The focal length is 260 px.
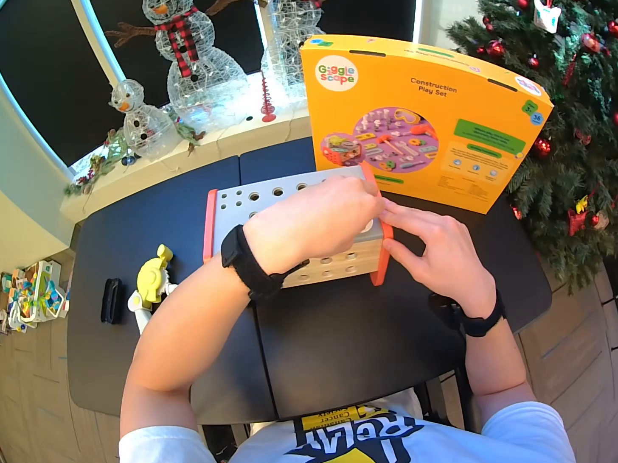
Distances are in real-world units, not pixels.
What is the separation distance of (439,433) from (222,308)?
0.971 ft

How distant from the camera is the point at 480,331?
0.832ft

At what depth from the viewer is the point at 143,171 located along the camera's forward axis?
51.80 inches

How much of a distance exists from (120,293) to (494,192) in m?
0.86

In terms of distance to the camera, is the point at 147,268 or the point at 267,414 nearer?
the point at 267,414

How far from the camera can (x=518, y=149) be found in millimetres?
319

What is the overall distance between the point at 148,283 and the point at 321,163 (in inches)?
17.12

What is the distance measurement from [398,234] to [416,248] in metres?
0.03

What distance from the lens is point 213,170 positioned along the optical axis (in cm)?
64.1

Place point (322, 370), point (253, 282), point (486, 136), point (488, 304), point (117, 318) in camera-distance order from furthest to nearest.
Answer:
point (117, 318), point (322, 370), point (486, 136), point (488, 304), point (253, 282)

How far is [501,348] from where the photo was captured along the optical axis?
0.24m

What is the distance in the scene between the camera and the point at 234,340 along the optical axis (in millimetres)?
422

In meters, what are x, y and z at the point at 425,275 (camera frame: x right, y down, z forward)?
(0.131, 0.049, 0.271)

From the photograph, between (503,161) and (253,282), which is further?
(503,161)

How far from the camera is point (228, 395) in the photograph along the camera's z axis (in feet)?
1.23

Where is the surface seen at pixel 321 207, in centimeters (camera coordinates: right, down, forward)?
(1.1, -2.1, 22.8)

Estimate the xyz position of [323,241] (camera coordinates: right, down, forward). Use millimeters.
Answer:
(12, 8, 228)

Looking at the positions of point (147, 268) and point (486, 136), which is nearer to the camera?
point (486, 136)

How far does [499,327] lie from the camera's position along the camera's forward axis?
242 millimetres

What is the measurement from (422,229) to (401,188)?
0.865 feet

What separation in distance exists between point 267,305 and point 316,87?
38.5 centimetres

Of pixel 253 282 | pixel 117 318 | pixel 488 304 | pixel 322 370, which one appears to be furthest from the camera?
pixel 117 318

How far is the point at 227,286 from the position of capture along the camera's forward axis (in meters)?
0.21
